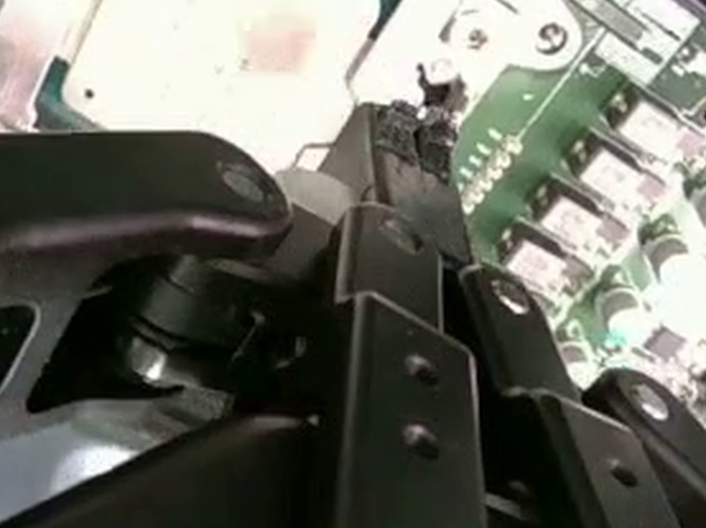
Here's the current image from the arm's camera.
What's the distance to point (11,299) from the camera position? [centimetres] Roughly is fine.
9 cm.

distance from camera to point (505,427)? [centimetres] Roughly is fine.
The camera is 11 cm from point (505,427).

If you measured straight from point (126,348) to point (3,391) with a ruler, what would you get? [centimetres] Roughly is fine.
Around 2 cm.

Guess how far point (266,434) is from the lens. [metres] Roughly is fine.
Maybe 0.09 m.

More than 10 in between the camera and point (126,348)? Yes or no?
No

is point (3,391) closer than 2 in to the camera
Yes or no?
No

